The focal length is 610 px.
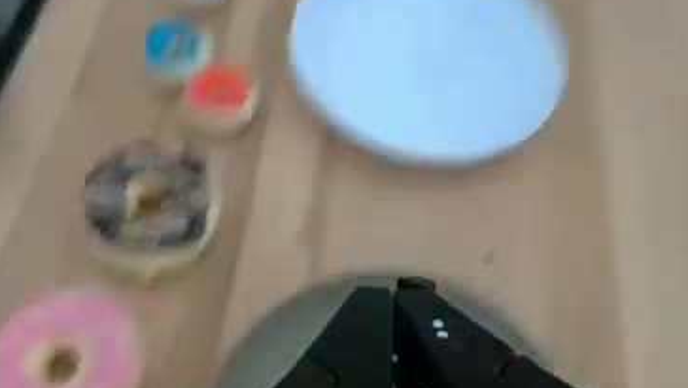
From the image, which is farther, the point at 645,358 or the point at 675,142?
the point at 675,142

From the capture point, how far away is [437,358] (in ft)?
0.246

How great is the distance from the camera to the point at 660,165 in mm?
428

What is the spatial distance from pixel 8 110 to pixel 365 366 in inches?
16.01

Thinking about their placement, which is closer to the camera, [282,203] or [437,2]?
[282,203]

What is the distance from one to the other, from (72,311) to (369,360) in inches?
11.29

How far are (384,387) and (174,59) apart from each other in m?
0.384

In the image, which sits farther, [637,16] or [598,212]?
[637,16]

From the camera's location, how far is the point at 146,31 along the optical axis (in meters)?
0.444

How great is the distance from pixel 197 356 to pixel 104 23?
25.8 cm

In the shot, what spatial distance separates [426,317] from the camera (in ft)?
0.290

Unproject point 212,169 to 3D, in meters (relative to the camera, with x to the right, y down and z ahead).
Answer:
(-0.085, -0.016, 0.395)

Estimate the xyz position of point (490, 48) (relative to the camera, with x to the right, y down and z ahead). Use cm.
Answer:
(10.9, -10.9, 46.1)

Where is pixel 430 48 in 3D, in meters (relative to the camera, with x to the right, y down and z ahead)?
(0.064, -0.108, 0.457)

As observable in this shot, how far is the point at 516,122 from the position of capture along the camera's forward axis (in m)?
0.421

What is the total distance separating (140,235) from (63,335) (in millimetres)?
65

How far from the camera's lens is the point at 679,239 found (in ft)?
1.316

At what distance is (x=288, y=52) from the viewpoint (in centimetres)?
44.9

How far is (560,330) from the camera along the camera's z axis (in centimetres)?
36.4

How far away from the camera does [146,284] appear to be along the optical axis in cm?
35.4

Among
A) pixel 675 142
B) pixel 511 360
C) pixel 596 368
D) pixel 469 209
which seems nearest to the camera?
pixel 511 360

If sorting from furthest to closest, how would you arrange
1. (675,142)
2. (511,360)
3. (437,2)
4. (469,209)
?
(437,2), (675,142), (469,209), (511,360)

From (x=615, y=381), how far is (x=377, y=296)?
0.310 metres
